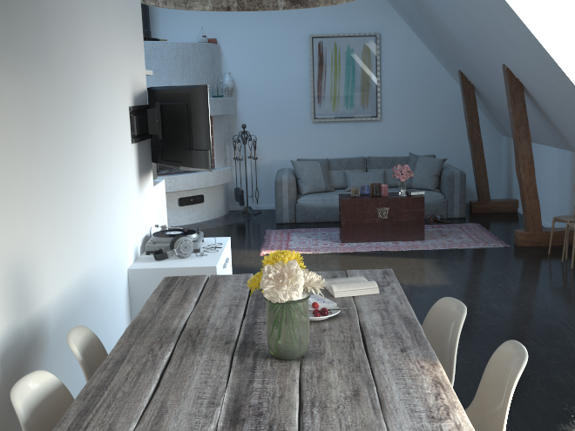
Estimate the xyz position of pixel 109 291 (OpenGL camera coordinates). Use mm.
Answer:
(-1094, -467, -4776)

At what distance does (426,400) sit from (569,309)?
3.90 meters

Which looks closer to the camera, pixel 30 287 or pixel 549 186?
pixel 30 287

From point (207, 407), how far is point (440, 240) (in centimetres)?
650

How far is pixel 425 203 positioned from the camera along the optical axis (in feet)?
32.1

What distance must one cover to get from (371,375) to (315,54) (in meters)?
8.77

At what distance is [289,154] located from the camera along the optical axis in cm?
1099

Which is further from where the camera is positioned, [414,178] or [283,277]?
[414,178]

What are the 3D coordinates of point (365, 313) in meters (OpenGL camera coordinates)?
(0.31, -0.39, -3.07)

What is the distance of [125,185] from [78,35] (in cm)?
127

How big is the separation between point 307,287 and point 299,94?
8554mm

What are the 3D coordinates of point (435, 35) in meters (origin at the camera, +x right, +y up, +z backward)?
(1.83, 2.23, -9.61)

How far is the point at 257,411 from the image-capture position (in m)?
2.16

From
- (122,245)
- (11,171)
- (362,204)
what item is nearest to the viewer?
(11,171)

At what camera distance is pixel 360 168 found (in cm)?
1035

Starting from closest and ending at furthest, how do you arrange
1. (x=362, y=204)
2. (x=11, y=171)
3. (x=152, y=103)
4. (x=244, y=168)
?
(x=11, y=171) < (x=152, y=103) < (x=362, y=204) < (x=244, y=168)

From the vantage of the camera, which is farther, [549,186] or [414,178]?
[414,178]

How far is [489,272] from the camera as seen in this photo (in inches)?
272

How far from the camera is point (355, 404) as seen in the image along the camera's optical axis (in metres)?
2.19

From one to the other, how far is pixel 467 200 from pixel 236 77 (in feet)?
12.2

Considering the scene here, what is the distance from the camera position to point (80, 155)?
428 cm

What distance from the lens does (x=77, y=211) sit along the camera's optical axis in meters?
4.17

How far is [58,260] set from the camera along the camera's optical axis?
3.83 m
